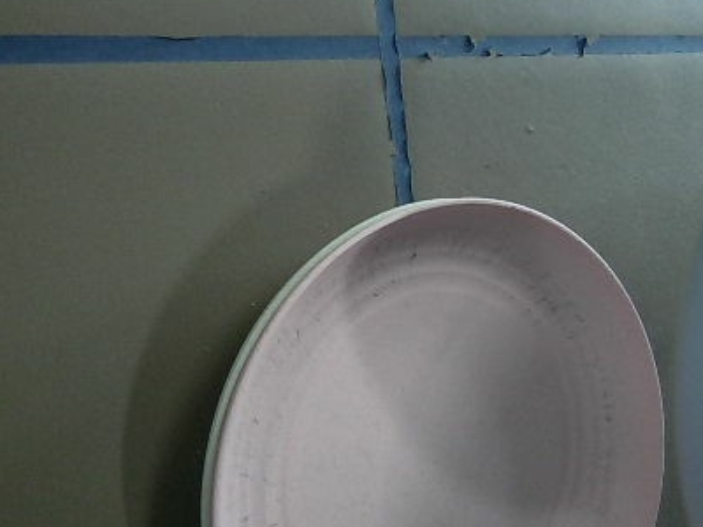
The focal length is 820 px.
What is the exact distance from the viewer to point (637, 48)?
0.446 meters

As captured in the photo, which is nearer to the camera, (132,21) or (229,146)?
(132,21)

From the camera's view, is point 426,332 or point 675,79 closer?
point 426,332

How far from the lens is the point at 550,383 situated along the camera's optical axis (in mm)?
391

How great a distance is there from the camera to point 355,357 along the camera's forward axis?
337 mm

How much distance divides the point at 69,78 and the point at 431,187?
0.164m

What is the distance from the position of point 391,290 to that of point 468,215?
45mm

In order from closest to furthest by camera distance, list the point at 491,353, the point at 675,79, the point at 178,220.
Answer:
the point at 178,220 < the point at 491,353 < the point at 675,79

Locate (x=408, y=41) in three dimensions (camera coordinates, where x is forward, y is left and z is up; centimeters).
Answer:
(36.6, -2.6, 10.1)

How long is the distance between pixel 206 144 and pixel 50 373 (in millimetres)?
102

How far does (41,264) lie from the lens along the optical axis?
288mm

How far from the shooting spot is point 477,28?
1.269 ft

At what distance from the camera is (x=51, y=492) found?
0.292 m

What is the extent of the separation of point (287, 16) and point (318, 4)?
1.7cm

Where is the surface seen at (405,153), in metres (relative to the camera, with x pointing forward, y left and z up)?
(0.367, -0.024, 0.050)

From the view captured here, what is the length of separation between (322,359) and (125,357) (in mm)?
75

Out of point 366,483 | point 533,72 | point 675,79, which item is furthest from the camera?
point 675,79

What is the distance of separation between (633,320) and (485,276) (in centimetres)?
7.9

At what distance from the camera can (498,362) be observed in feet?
1.235

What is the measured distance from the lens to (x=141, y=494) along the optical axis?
308 mm

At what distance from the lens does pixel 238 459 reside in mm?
305

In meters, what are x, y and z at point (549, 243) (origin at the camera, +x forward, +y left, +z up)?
(0.361, -0.087, 0.009)

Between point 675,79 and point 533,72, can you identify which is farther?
point 675,79
